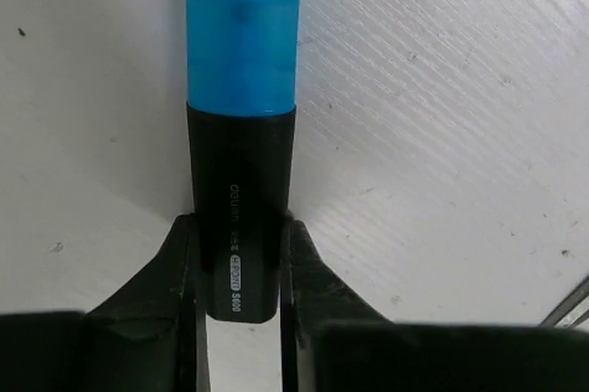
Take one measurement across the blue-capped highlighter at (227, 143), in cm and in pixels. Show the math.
Real size ≈ 2.6 cm
Edges: (190, 143), (292, 143)
Size in pixels = 292 − 190 = 102 px
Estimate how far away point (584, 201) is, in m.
0.147
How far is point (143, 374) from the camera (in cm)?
5.0
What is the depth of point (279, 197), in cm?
13.3
